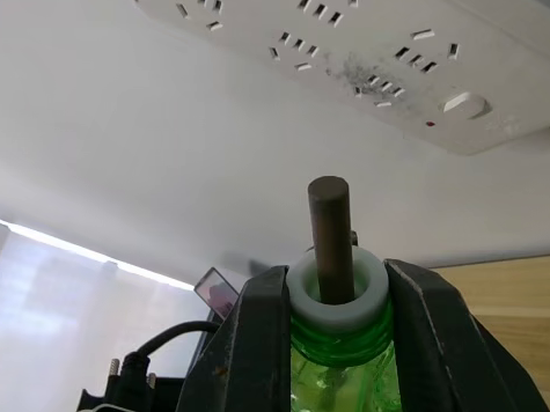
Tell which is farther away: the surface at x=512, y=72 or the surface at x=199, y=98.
the surface at x=199, y=98

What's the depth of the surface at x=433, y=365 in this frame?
about 64 mm

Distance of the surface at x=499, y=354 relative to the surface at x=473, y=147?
about 182 mm

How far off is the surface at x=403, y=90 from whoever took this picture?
about 197 mm

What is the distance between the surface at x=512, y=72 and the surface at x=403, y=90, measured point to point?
about 46 mm

